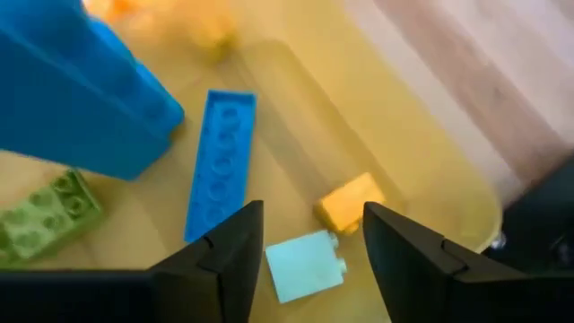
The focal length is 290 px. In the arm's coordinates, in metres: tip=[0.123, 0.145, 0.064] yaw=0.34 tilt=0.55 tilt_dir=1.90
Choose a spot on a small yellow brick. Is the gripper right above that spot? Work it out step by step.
Small yellow brick: at (339, 206)
Going straight down, the gripper lands at: (303, 215)
Offset right in the image ≈ 0.018 m
Offset up in the image ≈ 0.004 m
Image right, in the arm's axes = (cos(yaw), sin(yaw)) = (cos(0.34), sin(0.34)) = (0.943, 0.333)
Image up, in the arm's axes = (-sin(yaw), cos(yaw)) = (-0.333, 0.943)
Move = offset right × image right + offset up × image up = 0.018 × (0.943, 0.333) + 0.004 × (-0.333, 0.943) = (0.016, 0.010) m
Goal = tip + move = (0.123, 0.145) + (0.016, 0.010) = (0.139, 0.155) m
Length of the move = √(0.016² + 0.010²) = 0.019 m
Lined up (within 0.02 m)? 0.019 < 0.02, so yes
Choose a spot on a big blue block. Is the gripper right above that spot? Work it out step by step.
Big blue block: at (91, 113)
Going straight down, the gripper lands at: (303, 215)
Offset right in the image ≈ -0.093 m
Offset up in the image ≈ 0.040 m
Image right, in the arm's axes = (cos(yaw), sin(yaw)) = (cos(0.34), sin(0.34)) = (0.943, 0.333)
Image up, in the arm's axes = (-sin(yaw), cos(yaw)) = (-0.333, 0.943)
Move = offset right × image right + offset up × image up = -0.093 × (0.943, 0.333) + 0.040 × (-0.333, 0.943) = (-0.101, 0.007) m
Goal = tip + move = (0.123, 0.145) + (-0.101, 0.007) = (0.022, 0.152) m
Length of the move = √((-0.101)² + 0.007²) = 0.101 m
Lined up (within 0.02 m)? 0.101 ≥ 0.02, so no
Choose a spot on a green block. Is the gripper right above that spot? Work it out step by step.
Green block: at (58, 213)
Going straight down, the gripper lands at: (303, 215)
Offset right in the image ≈ -0.143 m
Offset up in the image ≈ 0.000 m
Image right, in the arm's axes = (cos(yaw), sin(yaw)) = (cos(0.34), sin(0.34)) = (0.943, 0.333)
Image up, in the arm's axes = (-sin(yaw), cos(yaw)) = (-0.333, 0.943)
Move = offset right × image right + offset up × image up = -0.143 × (0.943, 0.333) + 0.000 × (-0.333, 0.943) = (-0.135, -0.048) m
Goal = tip + move = (0.123, 0.145) + (-0.135, -0.048) = (-0.012, 0.097) m
Length of the move = √((-0.135)² + (-0.048)²) = 0.143 m
Lined up (within 0.02 m)? 0.143 ≥ 0.02, so no
